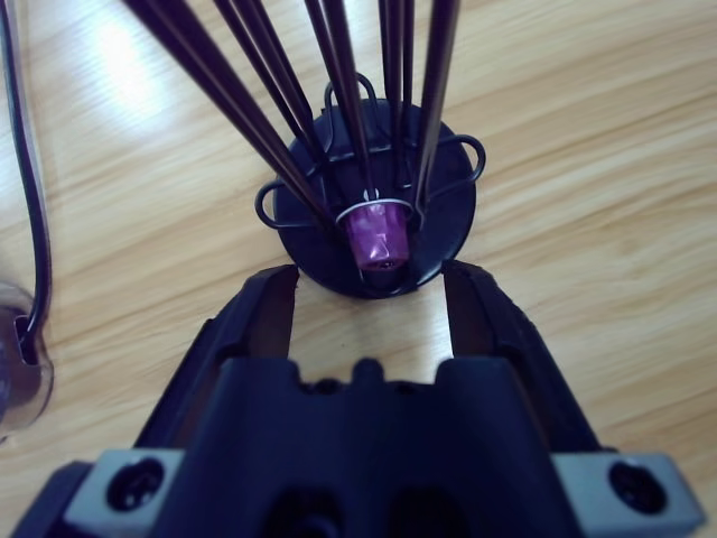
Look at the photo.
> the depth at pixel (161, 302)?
It's about 7.7 inches away.
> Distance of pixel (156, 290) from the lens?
Maybe 7.8 inches.
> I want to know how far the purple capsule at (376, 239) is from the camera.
That's 5.6 inches.
